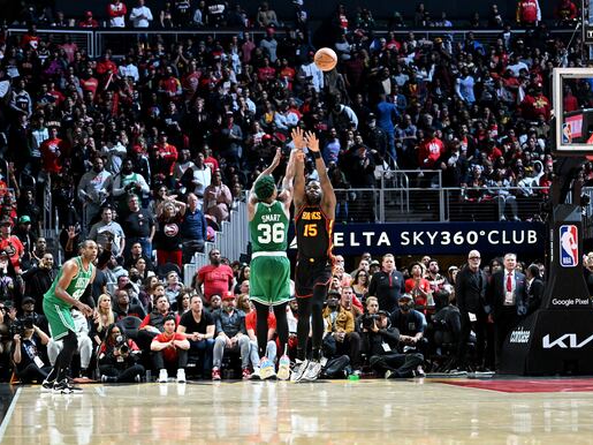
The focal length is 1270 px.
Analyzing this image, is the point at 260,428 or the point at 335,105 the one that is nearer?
the point at 260,428

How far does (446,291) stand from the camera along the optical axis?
20.0m

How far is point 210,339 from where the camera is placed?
18.3 metres

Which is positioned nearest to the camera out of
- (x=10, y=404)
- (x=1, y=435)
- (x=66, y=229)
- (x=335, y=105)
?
(x=1, y=435)

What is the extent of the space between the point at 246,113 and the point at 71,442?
19126 millimetres

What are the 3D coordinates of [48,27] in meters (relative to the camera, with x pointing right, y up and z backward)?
(-5.93, 4.67, -30.35)

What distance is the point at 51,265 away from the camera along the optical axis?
63.9 ft

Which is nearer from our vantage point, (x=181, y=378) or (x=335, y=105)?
(x=181, y=378)

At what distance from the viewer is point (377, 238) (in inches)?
949

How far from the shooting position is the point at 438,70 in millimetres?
31655

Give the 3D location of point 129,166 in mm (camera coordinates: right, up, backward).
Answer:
(-3067, 1026, -23280)

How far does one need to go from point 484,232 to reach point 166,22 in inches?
446

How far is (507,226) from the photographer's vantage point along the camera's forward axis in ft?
80.2

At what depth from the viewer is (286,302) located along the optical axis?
602 inches

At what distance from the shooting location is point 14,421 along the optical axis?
34.8 ft

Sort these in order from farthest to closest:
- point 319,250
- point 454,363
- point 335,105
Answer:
point 335,105, point 454,363, point 319,250

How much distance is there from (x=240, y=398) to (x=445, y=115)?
57.4 ft

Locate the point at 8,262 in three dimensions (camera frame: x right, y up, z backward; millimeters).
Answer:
(-4532, -625, -19966)

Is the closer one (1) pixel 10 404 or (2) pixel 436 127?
(1) pixel 10 404

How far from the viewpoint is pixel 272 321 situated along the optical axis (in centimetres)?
1893

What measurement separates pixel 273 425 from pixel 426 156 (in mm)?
17901

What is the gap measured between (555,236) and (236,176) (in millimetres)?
8416

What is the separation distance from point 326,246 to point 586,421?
18.3ft
